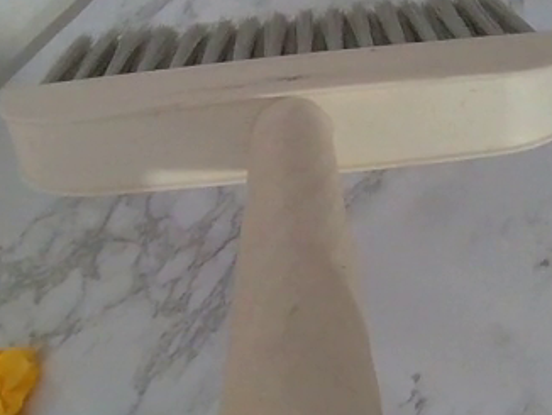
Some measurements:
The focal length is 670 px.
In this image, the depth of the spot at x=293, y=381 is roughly 85 mm.
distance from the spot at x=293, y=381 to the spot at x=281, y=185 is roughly 50 mm
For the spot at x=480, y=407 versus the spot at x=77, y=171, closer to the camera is the spot at x=77, y=171.
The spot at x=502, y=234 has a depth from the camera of 264 mm.
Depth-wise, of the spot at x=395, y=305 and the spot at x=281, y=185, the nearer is the spot at x=281, y=185.
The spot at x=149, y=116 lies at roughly 167 mm from the camera.
